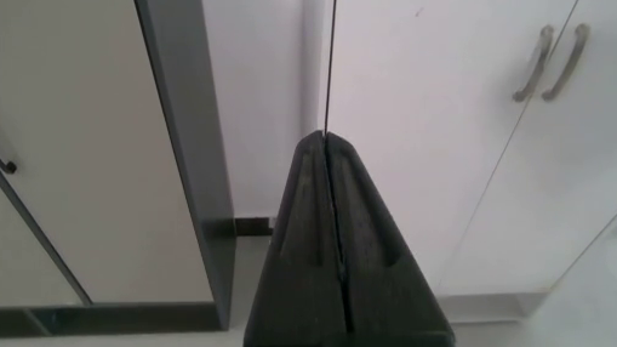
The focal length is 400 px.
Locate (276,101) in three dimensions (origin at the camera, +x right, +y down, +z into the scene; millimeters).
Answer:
(-50, -114, 624)

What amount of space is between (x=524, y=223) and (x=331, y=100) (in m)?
0.33

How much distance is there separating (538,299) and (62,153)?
2.443ft

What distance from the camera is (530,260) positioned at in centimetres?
59.4

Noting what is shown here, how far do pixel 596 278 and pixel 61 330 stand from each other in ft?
3.27

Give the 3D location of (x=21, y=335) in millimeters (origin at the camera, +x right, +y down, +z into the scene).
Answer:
(-505, 285, 676)

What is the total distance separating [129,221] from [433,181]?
36.8 cm

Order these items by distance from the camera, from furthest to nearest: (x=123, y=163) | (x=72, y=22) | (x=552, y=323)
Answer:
(x=552, y=323) > (x=123, y=163) > (x=72, y=22)

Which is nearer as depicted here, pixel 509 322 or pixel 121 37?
pixel 121 37

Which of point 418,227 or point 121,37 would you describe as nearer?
point 121,37

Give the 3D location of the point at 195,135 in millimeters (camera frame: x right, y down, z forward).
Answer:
(-138, -47, 477)

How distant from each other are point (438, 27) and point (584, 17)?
0.12m

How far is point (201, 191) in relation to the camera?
0.51 m

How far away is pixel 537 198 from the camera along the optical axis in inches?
19.33

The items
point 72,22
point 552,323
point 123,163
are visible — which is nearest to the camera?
point 72,22

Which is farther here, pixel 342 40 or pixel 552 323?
pixel 552 323

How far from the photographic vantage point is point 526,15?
1.066 ft

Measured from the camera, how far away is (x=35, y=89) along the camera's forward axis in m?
0.35

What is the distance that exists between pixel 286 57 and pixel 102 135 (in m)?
0.29

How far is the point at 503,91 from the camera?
0.38 metres

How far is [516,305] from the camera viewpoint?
0.71m

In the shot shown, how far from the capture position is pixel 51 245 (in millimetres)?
505

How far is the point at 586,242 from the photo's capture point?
565 mm
